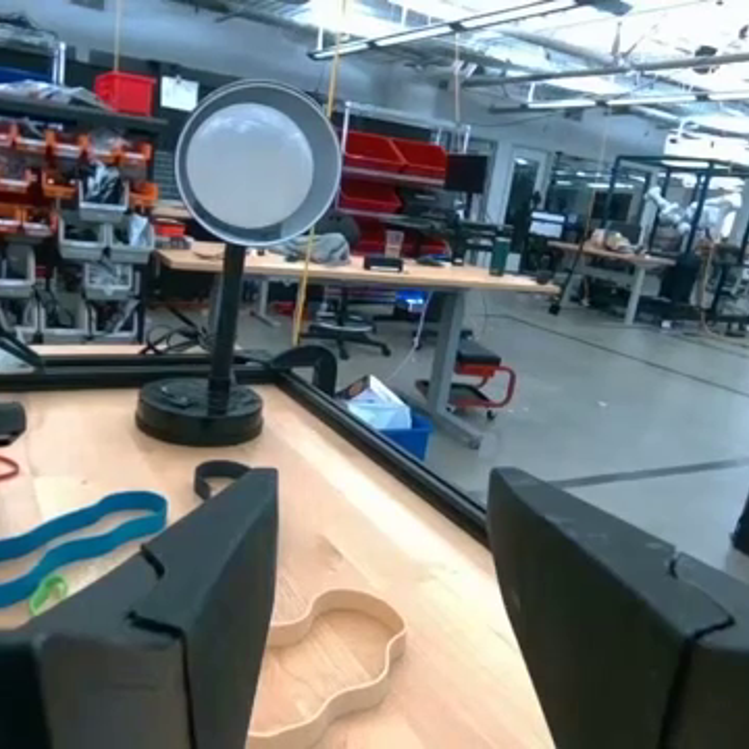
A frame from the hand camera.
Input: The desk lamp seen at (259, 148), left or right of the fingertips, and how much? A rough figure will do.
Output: 0.05 m left or so.
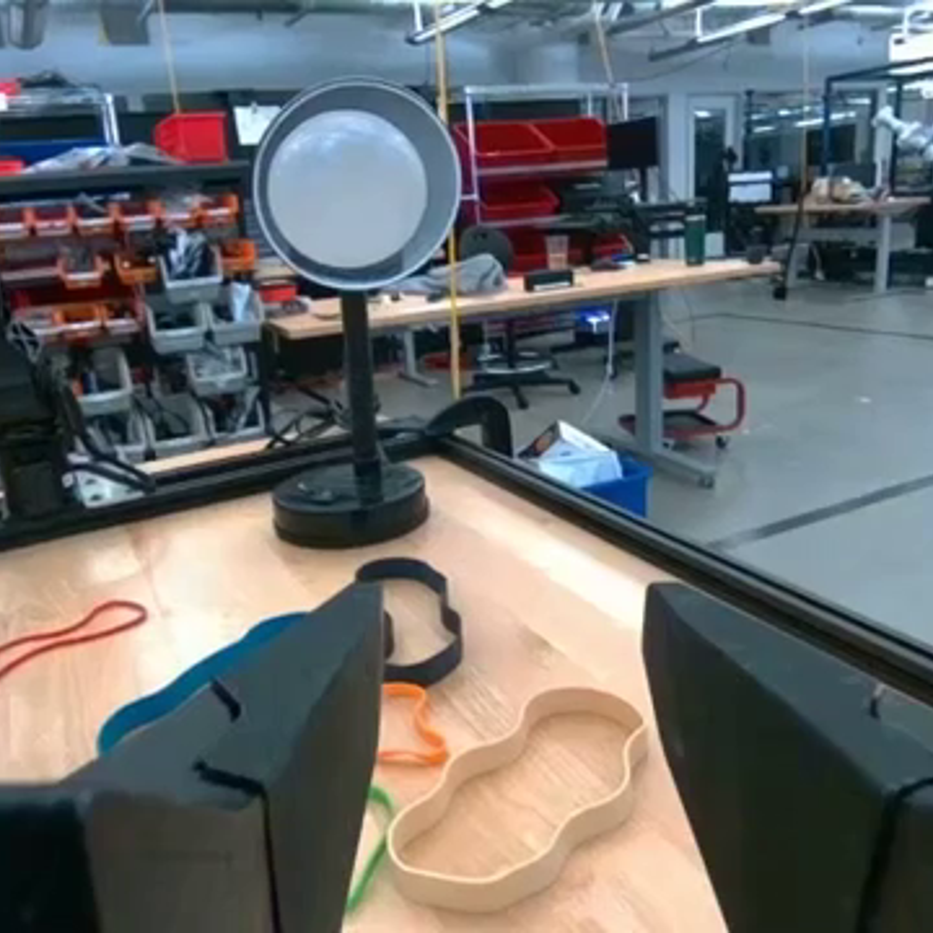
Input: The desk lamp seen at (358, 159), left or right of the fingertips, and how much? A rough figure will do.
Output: 0.05 m left or so.
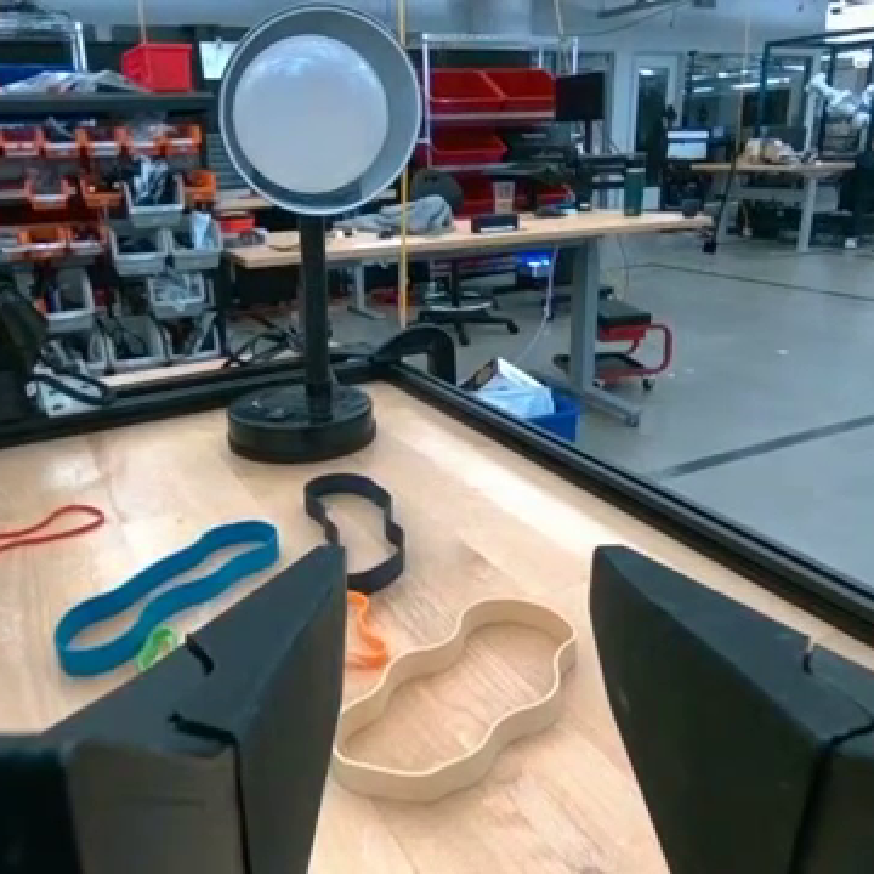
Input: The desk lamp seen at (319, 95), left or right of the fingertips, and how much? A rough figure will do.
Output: 0.05 m left or so.
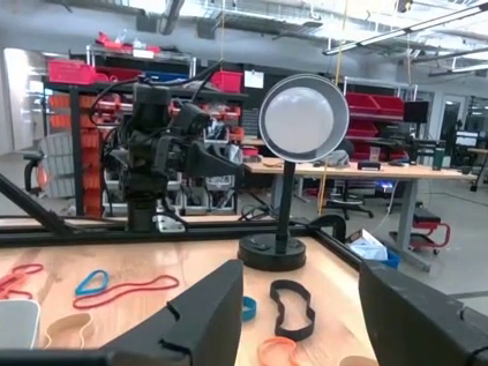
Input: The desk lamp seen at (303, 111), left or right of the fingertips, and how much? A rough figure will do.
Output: 0.04 m right or so.
